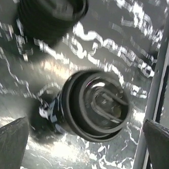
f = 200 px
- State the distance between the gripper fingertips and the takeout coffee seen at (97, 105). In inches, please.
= 3.0
